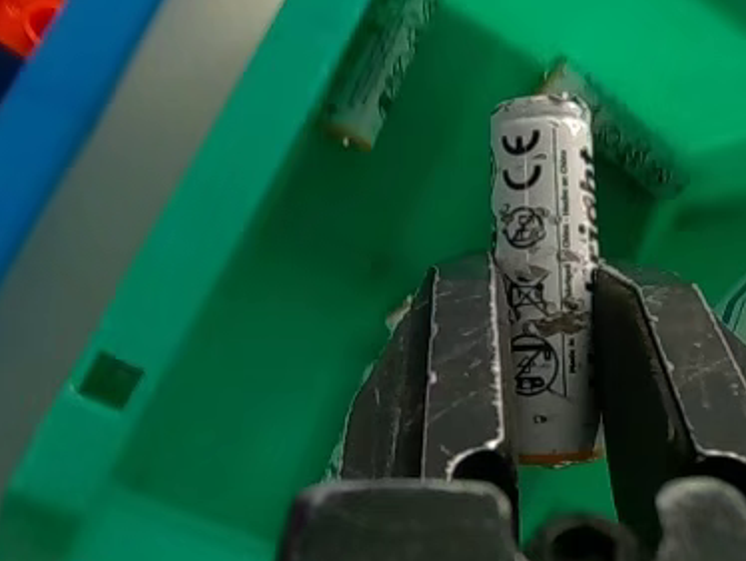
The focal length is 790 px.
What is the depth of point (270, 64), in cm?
11.3
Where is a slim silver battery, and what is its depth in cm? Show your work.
Position in the image: (541, 134)
Endpoints: (539, 96), (554, 463)
Size in pixels = sqrt((554 - 539)^2 + (463 - 96)^2) = 367 px
Actual size ≈ 5.0 cm
Depth = focal length * actual size / size in pixels = 790 * 5.0 / 367 = 10.8 cm
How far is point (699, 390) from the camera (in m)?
0.07
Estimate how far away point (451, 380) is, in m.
0.07
